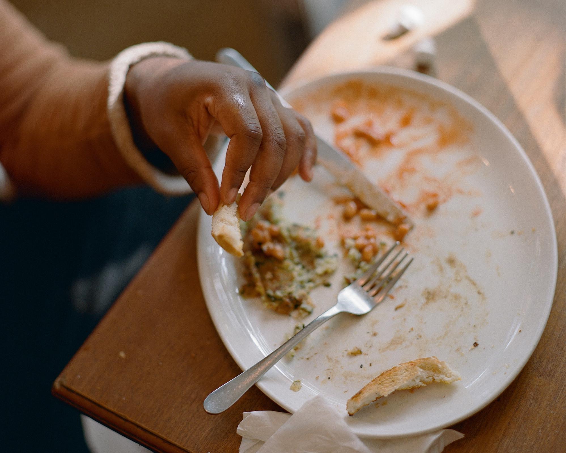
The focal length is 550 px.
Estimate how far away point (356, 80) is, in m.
0.532
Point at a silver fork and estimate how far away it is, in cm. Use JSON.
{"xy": [345, 304], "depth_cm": 40.9}
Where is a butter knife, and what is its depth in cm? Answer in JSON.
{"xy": [335, 160], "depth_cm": 47.7}
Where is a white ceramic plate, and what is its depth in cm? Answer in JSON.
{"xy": [432, 274], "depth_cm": 42.1}
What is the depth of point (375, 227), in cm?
45.8
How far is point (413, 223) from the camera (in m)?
0.448
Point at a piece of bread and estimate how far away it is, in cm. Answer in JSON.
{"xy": [402, 380], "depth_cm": 36.3}
